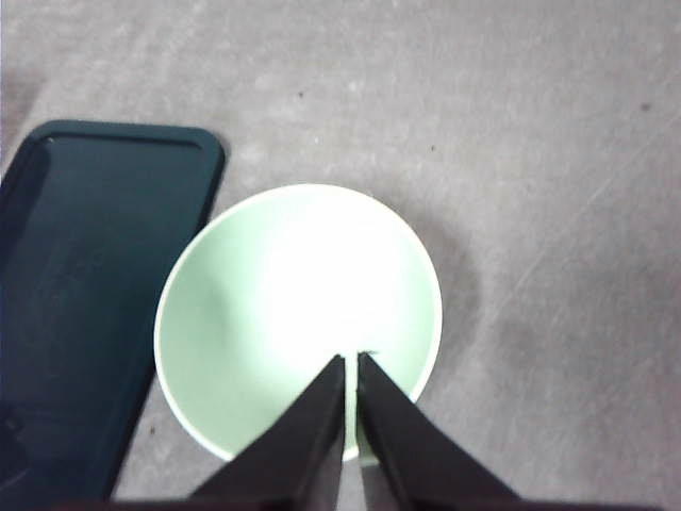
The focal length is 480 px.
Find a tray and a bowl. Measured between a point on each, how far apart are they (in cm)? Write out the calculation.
Tray: pixel (84, 289), depth: about 30.6 cm
Bowl: pixel (286, 310), depth: about 28.6 cm
Difference across the image: about 13.1 cm
Depth difference = 30.6 - 28.6 = 2.0 cm
Total distance = sqrt(difference across the image^2 + depth difference^2) = sqrt(13.1^2 + 2.0^2) = 13.3 cm
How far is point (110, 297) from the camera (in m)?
0.301
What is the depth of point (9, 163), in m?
0.366
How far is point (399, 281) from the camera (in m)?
0.254
